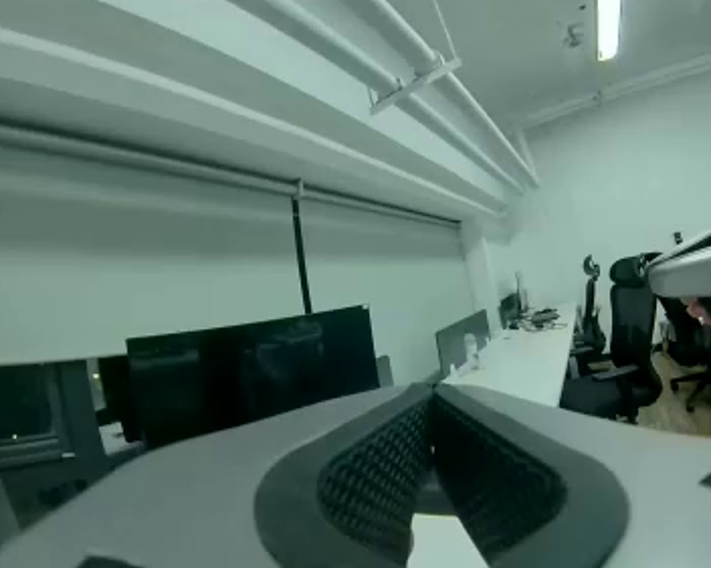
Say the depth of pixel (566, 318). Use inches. 84.7 in
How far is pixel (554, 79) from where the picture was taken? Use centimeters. 240.3 cm
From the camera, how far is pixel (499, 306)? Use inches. 98.2 in
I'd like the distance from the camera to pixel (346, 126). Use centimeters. 128.6 cm
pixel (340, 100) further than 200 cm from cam no
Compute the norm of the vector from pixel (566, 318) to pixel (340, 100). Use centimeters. 233.3 cm
